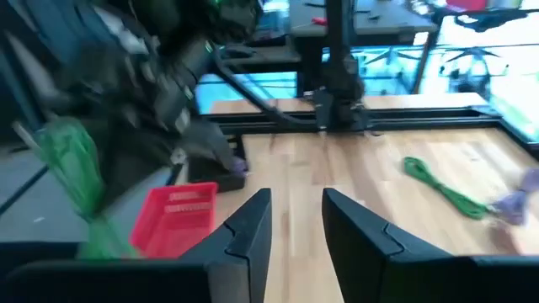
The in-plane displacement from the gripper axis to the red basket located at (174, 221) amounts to 18 centimeters left and 22 centimeters down.
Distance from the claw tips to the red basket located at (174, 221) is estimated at 42 centimeters.
